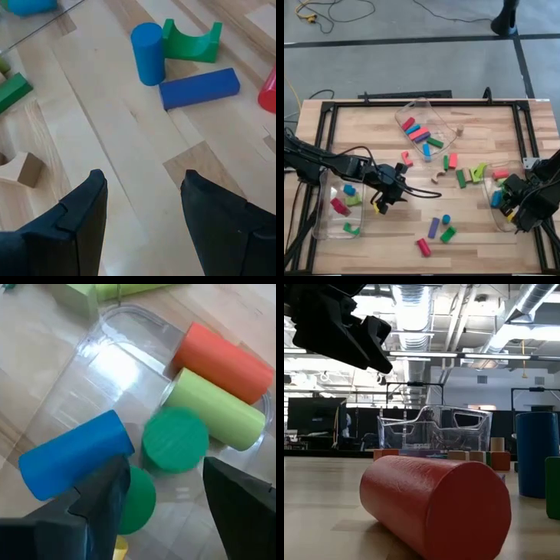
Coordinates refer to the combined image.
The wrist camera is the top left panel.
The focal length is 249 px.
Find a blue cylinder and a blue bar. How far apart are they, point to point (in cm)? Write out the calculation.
Blue cylinder: pixel (147, 52), depth ≈ 22.8 cm
Blue bar: pixel (199, 88), depth ≈ 24.3 cm
Offset in the image plane ≈ 6.1 cm
Depth offset = 24.3 - 22.8 = 1.5 cm
Total distance = √(offset in the image plane² + depth offset²) = √(6.1² + 1.5²) = 6.3 cm
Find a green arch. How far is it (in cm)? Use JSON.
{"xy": [191, 42], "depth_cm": 27.6}
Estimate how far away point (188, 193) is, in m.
0.095
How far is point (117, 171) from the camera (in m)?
0.239
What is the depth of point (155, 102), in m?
0.264
